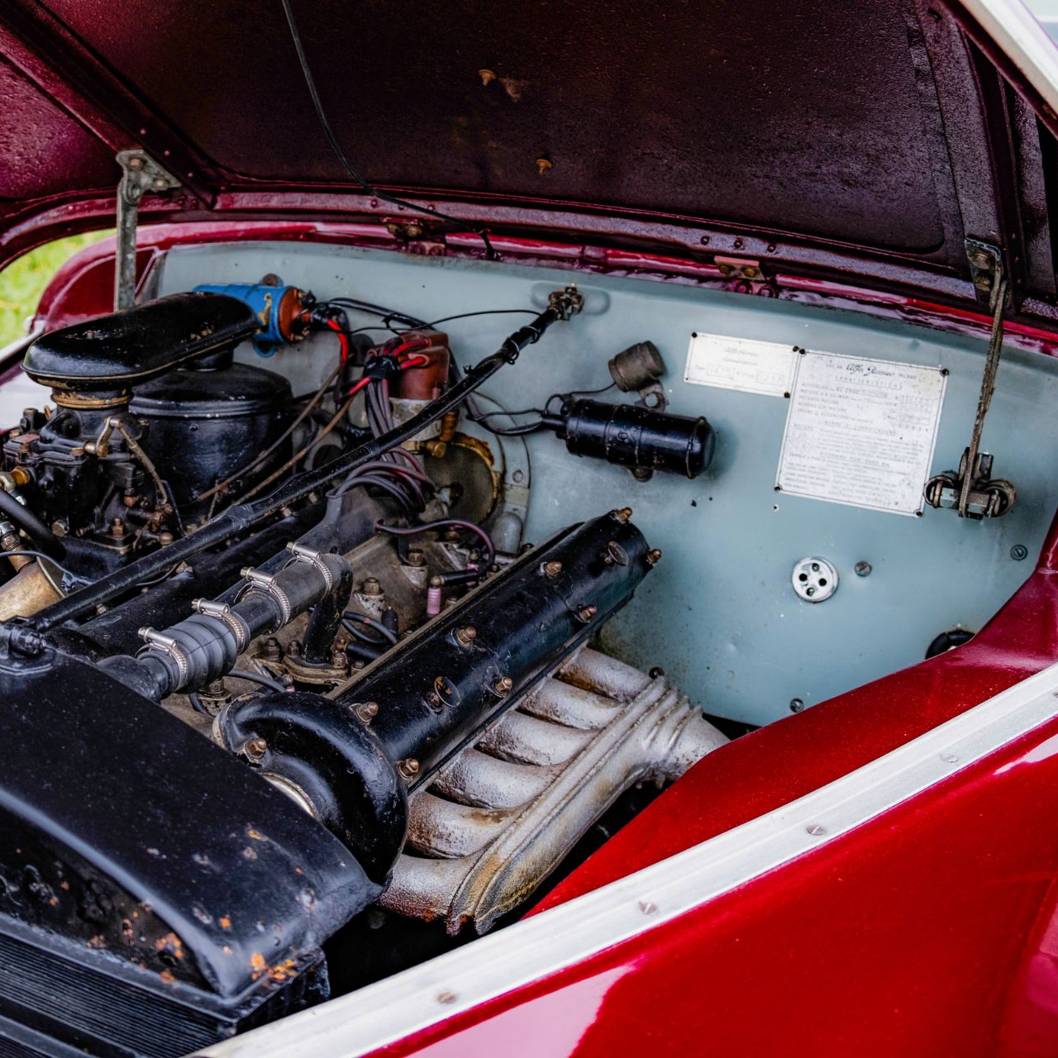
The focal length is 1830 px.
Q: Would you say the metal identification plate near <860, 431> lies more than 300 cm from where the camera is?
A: no
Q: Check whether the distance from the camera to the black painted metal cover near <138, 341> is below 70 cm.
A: no
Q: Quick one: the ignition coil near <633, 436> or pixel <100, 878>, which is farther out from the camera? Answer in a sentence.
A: Of the pair pixel <100, 878> and the ignition coil near <633, 436>, the one farther out is the ignition coil near <633, 436>.
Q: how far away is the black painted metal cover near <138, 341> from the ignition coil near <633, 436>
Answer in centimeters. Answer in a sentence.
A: The distance of the ignition coil near <633, 436> from the black painted metal cover near <138, 341> is about 42.8 cm.
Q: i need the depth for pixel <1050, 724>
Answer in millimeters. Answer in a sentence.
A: Pixel <1050, 724> appears at a camera distance of 1145 mm.
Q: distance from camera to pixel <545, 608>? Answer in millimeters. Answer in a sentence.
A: The distance between the lens and pixel <545, 608> is 1437 mm.
